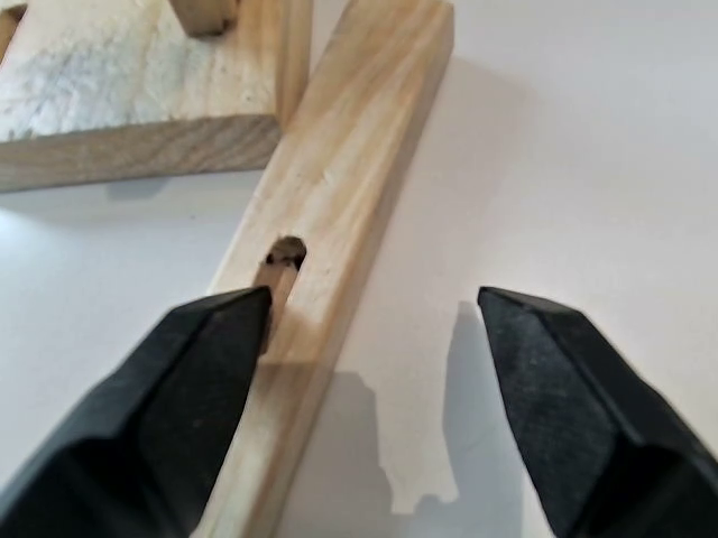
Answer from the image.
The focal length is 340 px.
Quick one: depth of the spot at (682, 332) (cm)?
9.6
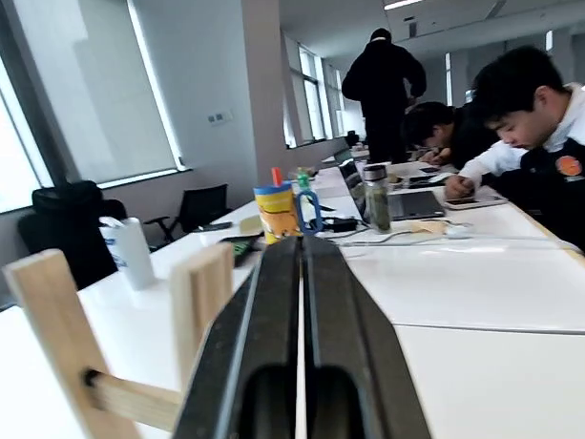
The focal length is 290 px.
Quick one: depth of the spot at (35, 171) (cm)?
178.7
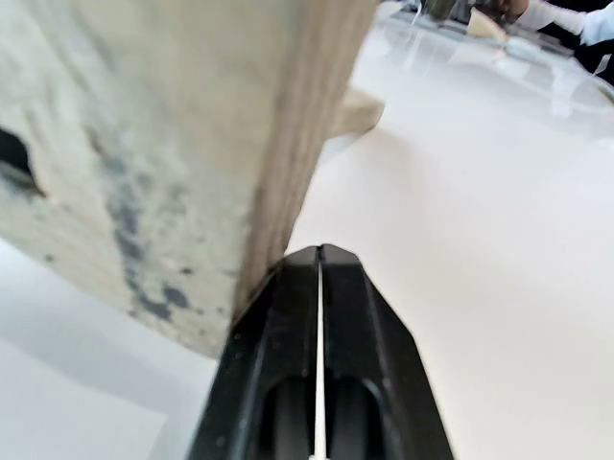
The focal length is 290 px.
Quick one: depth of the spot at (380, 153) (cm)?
22.0
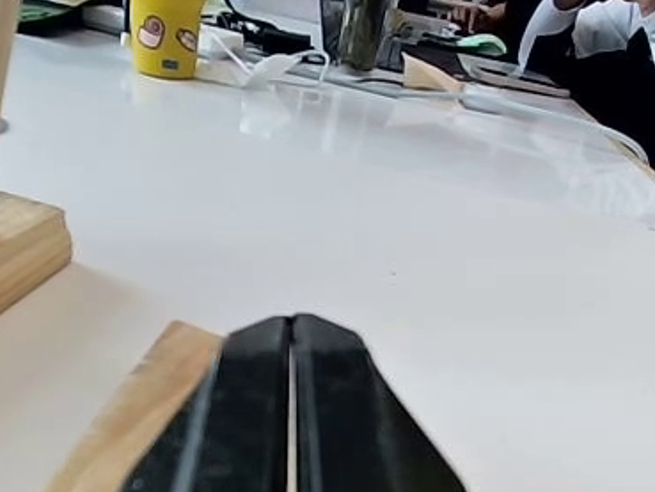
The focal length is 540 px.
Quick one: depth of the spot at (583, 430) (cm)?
20.5
